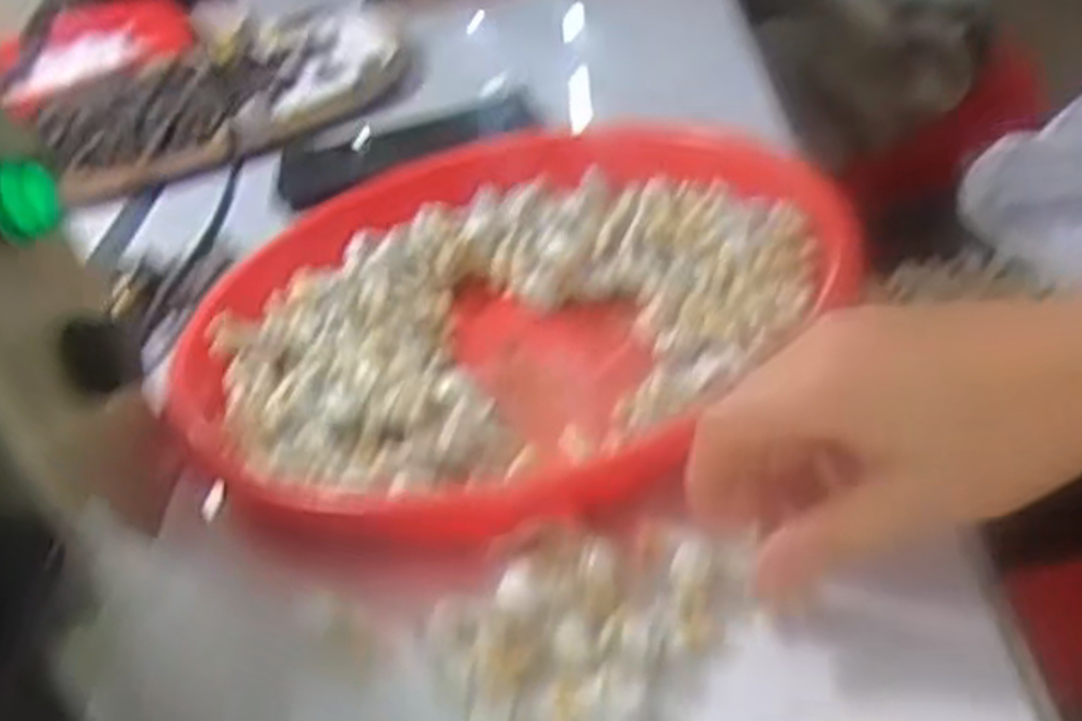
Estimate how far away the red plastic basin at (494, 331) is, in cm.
51.8
